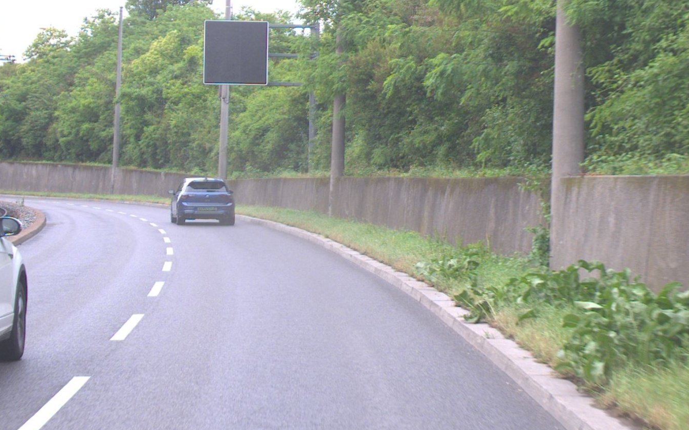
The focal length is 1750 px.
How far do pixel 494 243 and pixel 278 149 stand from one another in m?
45.5

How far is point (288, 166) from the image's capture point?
7085 cm

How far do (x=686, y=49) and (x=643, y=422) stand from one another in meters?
10.9

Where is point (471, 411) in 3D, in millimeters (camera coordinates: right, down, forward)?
(838, 1284, 11538)

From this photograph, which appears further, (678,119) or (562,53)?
(562,53)

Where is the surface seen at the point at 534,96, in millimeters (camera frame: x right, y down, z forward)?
(3040, -1880, 27971)

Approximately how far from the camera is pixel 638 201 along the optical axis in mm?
17085

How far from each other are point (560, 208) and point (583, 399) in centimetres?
1009

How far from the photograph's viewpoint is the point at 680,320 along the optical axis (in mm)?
11586

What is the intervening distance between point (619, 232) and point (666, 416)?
8339 millimetres

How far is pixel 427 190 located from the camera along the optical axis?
35.6 meters

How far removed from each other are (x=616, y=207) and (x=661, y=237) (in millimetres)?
2170

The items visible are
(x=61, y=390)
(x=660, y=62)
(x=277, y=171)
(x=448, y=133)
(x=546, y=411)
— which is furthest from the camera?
(x=277, y=171)

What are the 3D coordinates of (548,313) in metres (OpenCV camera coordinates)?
(1.78, 0.85, 15.30)

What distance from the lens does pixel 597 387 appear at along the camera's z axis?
37.9 feet

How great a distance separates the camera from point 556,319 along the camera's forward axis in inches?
583

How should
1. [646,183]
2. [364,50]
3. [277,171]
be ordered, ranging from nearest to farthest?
[646,183] < [364,50] < [277,171]

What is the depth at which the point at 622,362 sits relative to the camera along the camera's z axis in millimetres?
11217

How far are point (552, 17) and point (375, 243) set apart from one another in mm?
10259

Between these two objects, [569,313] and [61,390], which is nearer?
[61,390]

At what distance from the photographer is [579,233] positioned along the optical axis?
65.8 feet

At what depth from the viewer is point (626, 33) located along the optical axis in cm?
2057
